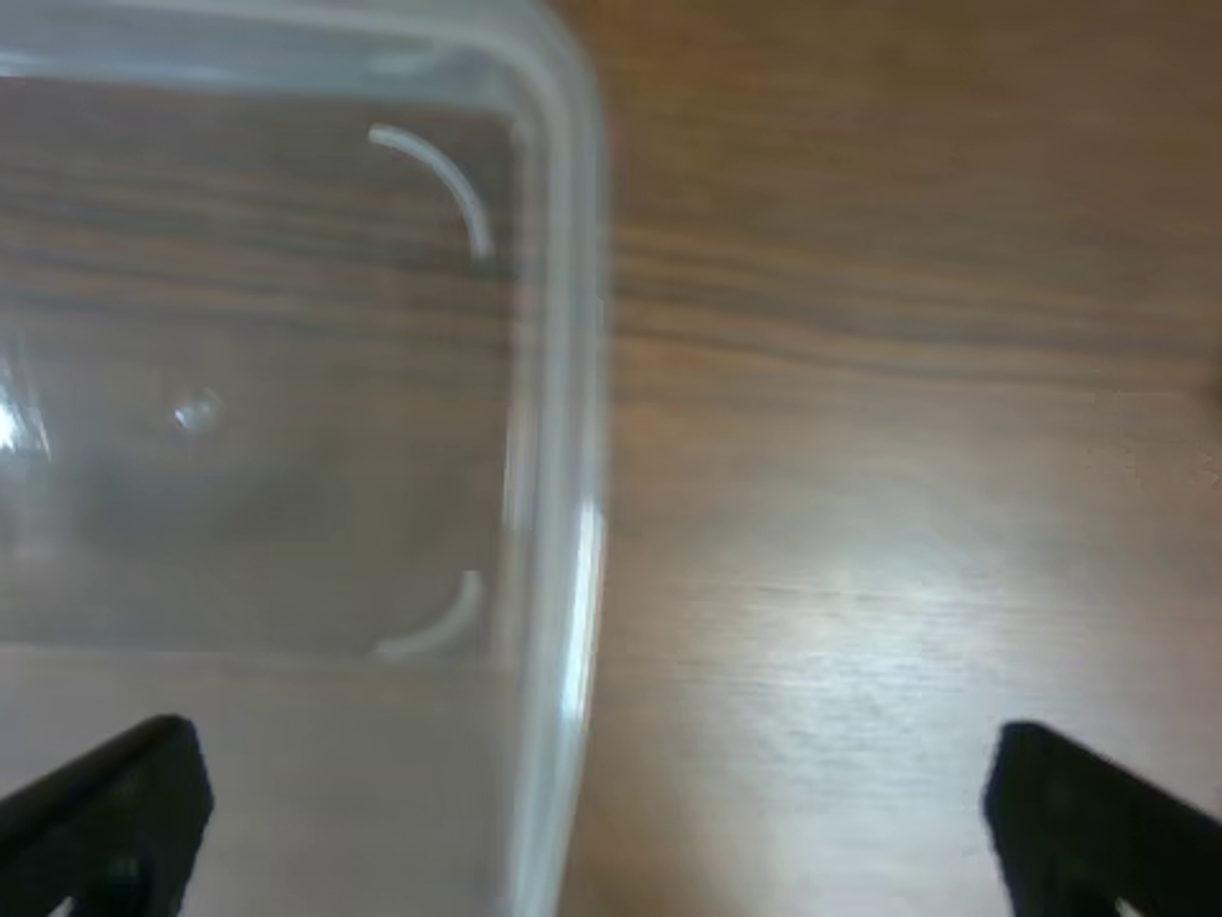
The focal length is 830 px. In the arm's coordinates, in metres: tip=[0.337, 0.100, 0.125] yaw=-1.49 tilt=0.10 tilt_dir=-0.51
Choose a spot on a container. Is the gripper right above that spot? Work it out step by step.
Container: pixel (197, 230)
Where the gripper would land: (563, 408)
Gap right in the picture ~ -0.091 m
Gap up in the picture ~ 0.048 m
Picture right, in the arm's axes = (cos(yaw), sin(yaw)) = (cos(-1.49), sin(-1.49)) = (0.081, -0.997)
Picture up, in the arm's axes = (-sin(yaw), cos(yaw)) = (0.997, 0.081)
Move = gap right * picture right + gap up * picture up = -0.091 * (0.081, -0.997) + 0.048 * (0.997, 0.081) = (0.040, 0.095) m
Target = tip + move = (0.337, 0.100) + (0.040, 0.095) = (0.377, 0.195) m
Distance to move = sqrt(0.040**2 + 0.095**2) = 0.103 m
Lined up (within 0.02 m)? 0.103 >= 0.02, so no
